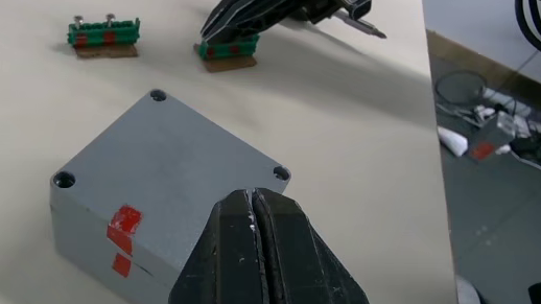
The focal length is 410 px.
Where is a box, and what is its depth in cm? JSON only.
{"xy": [101, 235], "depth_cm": 15.3}
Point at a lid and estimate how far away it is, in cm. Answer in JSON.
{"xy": [174, 160], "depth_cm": 17.2}
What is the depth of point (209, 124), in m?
0.19
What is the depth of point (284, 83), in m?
0.31
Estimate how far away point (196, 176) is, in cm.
17.0
